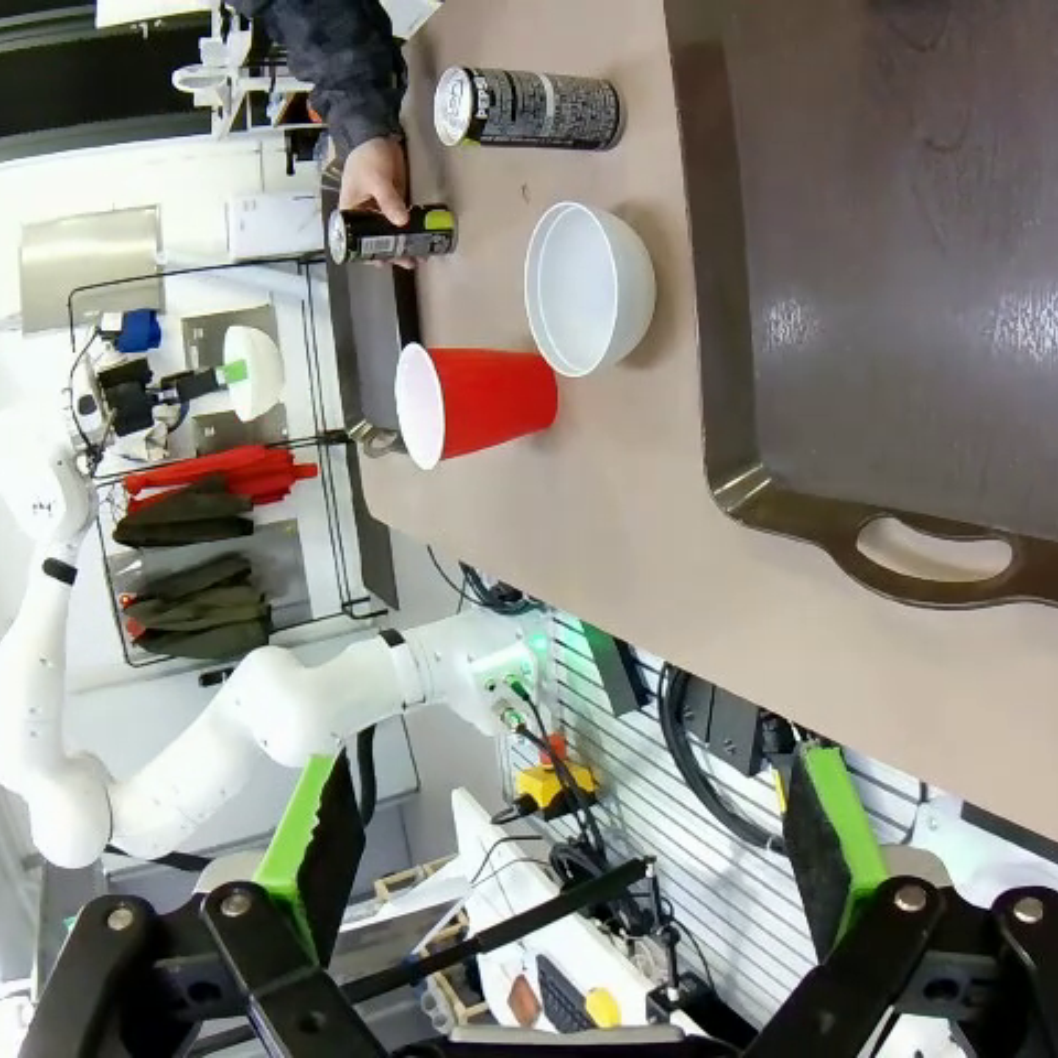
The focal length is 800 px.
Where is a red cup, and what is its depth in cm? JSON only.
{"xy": [466, 402], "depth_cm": 57.1}
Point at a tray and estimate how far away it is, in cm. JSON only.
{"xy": [959, 203], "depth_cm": 28.9}
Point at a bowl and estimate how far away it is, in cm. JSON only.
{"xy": [591, 292], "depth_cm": 53.9}
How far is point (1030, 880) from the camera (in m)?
0.451
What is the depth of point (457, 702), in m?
1.064
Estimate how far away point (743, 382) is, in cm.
42.7
